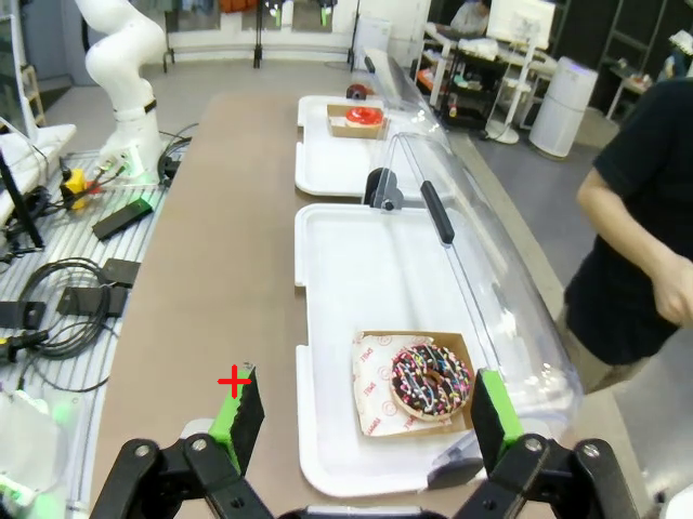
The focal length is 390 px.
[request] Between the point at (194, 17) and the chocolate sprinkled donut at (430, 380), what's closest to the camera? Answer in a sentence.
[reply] The chocolate sprinkled donut at (430, 380) sits closer.
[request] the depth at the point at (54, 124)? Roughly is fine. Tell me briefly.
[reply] Around 2664 mm.
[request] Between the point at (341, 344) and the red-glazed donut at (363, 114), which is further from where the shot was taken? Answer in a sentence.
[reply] The red-glazed donut at (363, 114) is the farther one.
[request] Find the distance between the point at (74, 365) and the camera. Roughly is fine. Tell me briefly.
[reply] Around 558 mm.
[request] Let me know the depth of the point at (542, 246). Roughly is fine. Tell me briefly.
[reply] Depth: 2181 mm.
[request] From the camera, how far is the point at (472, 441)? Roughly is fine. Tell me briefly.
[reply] 382 mm or so.
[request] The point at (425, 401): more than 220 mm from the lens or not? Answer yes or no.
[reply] yes
